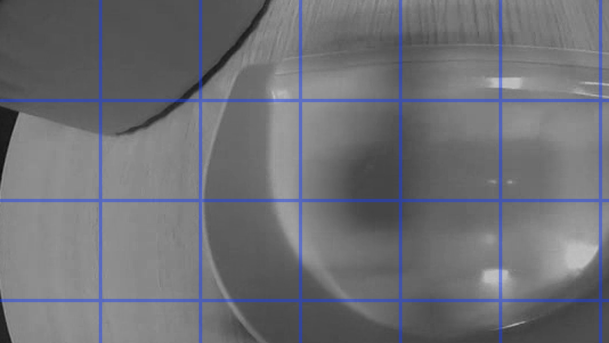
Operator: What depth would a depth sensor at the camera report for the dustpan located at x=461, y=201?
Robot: 0.132 m
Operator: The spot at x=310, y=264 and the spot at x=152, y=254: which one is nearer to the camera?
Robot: The spot at x=310, y=264
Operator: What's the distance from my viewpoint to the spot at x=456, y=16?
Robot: 0.164 m
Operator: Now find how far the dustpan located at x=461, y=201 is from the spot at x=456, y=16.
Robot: 0.112 m
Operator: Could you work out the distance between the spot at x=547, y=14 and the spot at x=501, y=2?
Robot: 0.026 m
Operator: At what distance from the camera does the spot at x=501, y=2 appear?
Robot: 0.156 m
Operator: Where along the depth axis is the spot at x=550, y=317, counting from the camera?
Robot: 0.102 m
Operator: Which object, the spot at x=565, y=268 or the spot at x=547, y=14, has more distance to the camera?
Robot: The spot at x=547, y=14
